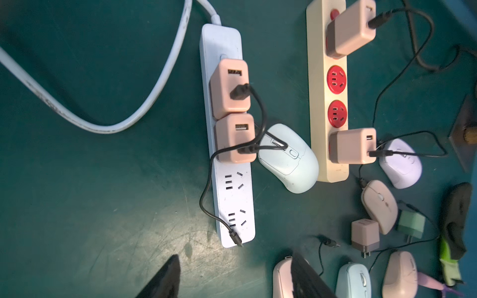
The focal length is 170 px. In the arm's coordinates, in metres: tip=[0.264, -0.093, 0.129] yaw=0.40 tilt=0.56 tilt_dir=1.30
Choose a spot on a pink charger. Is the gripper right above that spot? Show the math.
Pink charger: at (236, 139)
Where the gripper would land: (200, 203)
Error right in the picture ≈ 0.018 m
Error up in the picture ≈ 0.066 m
Picture right, in the arm's axes = (cos(yaw), sin(yaw)) = (cos(0.40), sin(0.40)) = (0.921, 0.389)
Picture up, in the arm's axes = (-sin(yaw), cos(yaw)) = (-0.389, 0.921)
Move = error right · picture right + error up · picture up = 0.018 · (0.921, 0.389) + 0.066 · (-0.389, 0.921) = (-0.009, 0.068) m
Target = tip + move = (0.264, -0.093) + (-0.009, 0.068) = (0.255, -0.025) m
Distance to move = √((-0.009)² + 0.068²) = 0.069 m
Lined up (within 0.02 m)? 0.069 ≥ 0.02, so no
